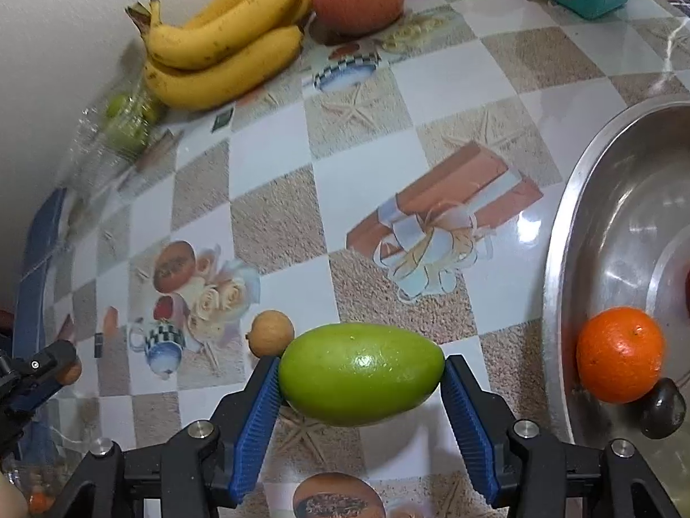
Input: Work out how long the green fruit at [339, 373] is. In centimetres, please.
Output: 5.5
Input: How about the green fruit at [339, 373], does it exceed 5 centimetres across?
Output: no
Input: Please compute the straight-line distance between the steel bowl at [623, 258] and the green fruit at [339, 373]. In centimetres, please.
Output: 14.3
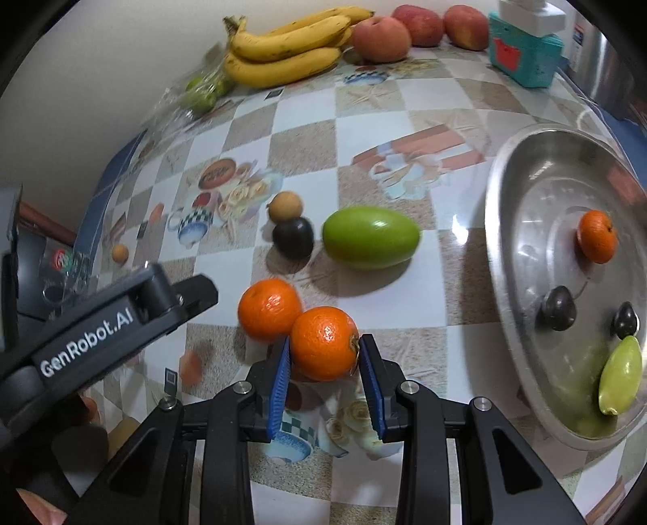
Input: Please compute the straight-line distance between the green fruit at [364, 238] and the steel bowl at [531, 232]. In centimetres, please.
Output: 12.1
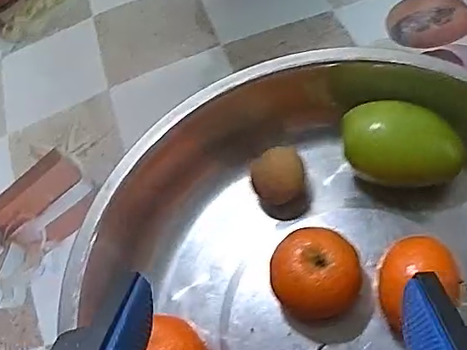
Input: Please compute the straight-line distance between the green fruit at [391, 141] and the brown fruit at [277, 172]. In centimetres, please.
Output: 5.0
